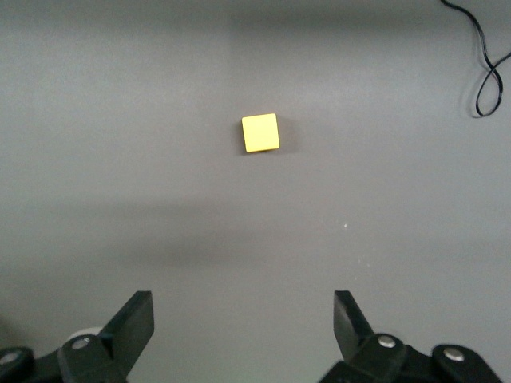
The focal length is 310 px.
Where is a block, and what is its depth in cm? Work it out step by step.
Pixel: (259, 133)
Edge pixels: (258, 115), (263, 151)
Span in the image = √((263 - 258)² + (151 - 115)²) = 36 px
Actual span ≈ 5.3 cm
Distance from the camera = focal length × actual span / span in the image = 310 × 5.3 / 36 = 45.6 cm
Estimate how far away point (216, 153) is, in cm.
51.0
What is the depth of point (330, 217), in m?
0.532
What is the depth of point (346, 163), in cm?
51.0
